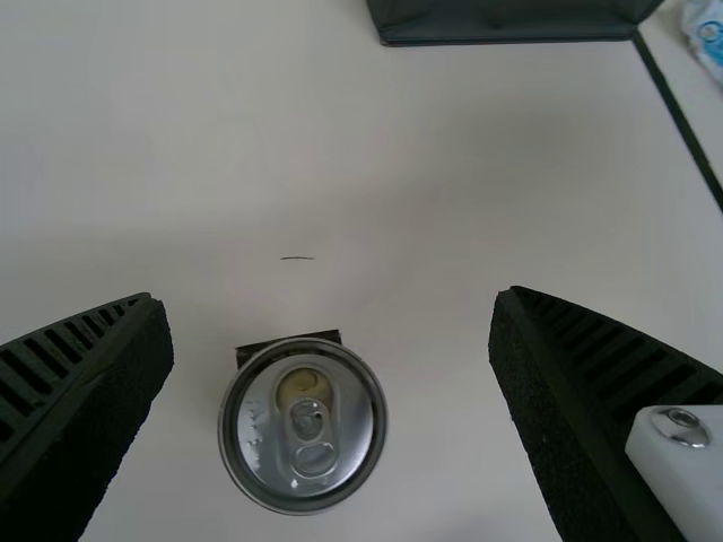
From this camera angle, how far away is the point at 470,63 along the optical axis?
410 millimetres

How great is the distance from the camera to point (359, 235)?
331mm

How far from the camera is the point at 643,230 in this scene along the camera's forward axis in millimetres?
383

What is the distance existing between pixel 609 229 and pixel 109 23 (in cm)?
44.9

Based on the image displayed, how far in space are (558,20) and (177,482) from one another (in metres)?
0.500

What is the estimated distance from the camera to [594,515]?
66 mm

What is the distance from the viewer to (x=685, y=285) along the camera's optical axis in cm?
37.2

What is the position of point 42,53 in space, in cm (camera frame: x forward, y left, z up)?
(33.2, 24.3, 16.0)

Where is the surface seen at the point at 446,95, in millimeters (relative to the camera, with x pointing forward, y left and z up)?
(392, -76, 150)

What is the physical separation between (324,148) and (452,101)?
129mm

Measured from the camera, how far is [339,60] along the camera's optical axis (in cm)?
38.3

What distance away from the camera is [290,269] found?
1.026ft

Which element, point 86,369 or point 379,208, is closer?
point 86,369

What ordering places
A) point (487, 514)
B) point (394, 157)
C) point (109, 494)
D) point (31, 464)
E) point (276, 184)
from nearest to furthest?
1. point (31, 464)
2. point (109, 494)
3. point (487, 514)
4. point (276, 184)
5. point (394, 157)

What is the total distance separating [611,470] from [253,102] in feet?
1.156

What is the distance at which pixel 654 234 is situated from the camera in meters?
0.384

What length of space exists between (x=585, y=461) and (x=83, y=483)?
0.280ft

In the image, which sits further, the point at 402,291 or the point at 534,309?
the point at 402,291

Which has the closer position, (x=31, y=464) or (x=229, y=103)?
(x=31, y=464)

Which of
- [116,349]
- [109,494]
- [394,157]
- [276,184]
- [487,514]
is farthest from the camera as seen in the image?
[394,157]

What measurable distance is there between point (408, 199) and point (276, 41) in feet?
0.595

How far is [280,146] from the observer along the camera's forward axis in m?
0.344

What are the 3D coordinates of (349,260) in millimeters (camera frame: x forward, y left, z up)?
(323, 9, 3)
